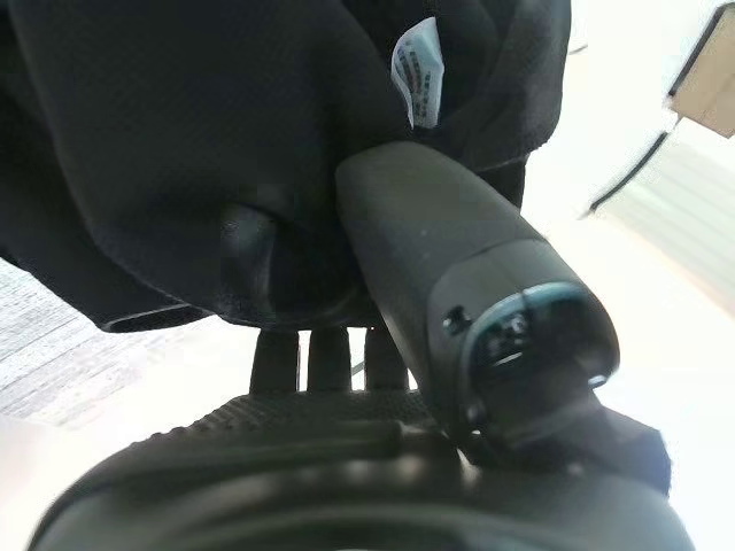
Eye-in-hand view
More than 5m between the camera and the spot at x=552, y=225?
no

